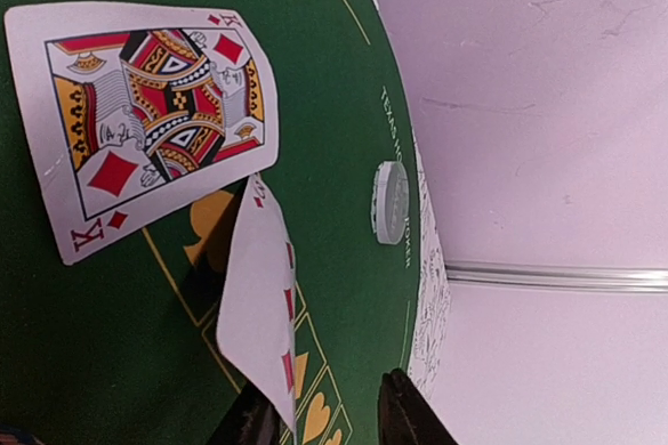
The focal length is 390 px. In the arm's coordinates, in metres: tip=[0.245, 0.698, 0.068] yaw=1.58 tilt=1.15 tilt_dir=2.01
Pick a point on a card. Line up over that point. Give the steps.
Card: pixel (147, 100)
Going straight down, the gripper lands at: (195, 348)
Gap right in the picture ≈ -0.019 m
Gap up in the picture ≈ 0.075 m
Picture right, in the arm's axes = (cos(yaw), sin(yaw)) = (cos(1.58), sin(1.58)) = (-0.009, 1.000)
Picture up, in the arm's axes = (-sin(yaw), cos(yaw)) = (-1.000, -0.009)
Move = gap right · picture right + gap up · picture up = -0.019 · (-0.009, 1.000) + 0.075 · (-1.000, -0.009) = (-0.075, -0.020) m
New position = tip + move = (0.245, 0.698) + (-0.075, -0.020) = (0.170, 0.678) m
Distance to move = √((-0.075)² + (-0.020)²) = 0.078 m
Lined up to begin with (within 0.02 m)? 0.078 ≥ 0.02, so no
